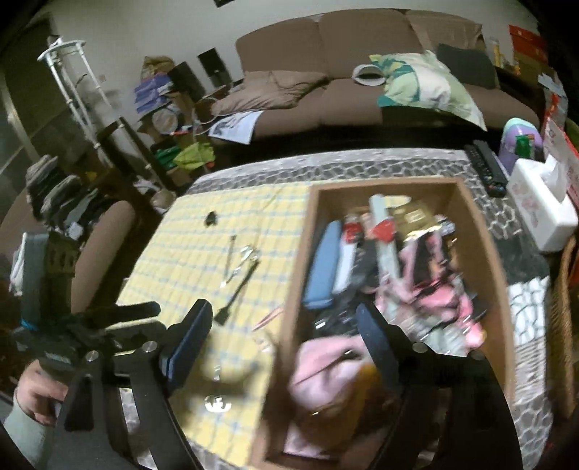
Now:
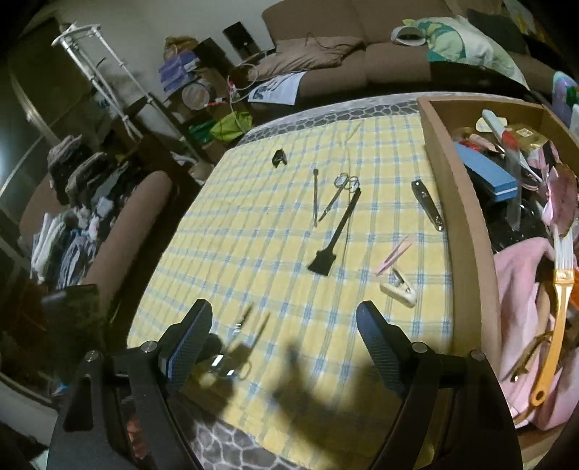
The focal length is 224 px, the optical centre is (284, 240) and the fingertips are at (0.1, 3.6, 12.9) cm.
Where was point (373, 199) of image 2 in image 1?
[266, 270]
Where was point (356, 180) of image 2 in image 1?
[259, 251]
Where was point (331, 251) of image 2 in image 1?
[228, 310]
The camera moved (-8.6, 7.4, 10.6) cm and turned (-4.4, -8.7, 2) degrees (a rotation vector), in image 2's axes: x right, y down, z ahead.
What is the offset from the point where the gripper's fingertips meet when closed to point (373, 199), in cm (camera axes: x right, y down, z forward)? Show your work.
Match in image 1: (266, 270)
Lens distortion: too large to triangulate
Estimated depth: about 26.4 cm
Right of the camera: about 11.2 cm
Down from the camera: about -5.2 cm
Offset = (right, down, depth) - fingertips = (11.2, -5.2, 26.4) - (0.1, 3.6, 12.9) = (11.1, -8.8, 13.5) cm
Between the fingers? no
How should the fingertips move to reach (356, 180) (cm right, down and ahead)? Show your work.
Match in image 1: (259, 251)
Lens distortion: too large to triangulate
Estimated depth: about 29.4 cm
Right of the camera: about 10.2 cm
Down from the camera: about -8.4 cm
Offset = (right, down, depth) - fingertips = (10.2, -8.4, 29.4) - (0.1, 3.6, 12.9) = (10.1, -12.0, 16.5) cm
Between the fingers? no
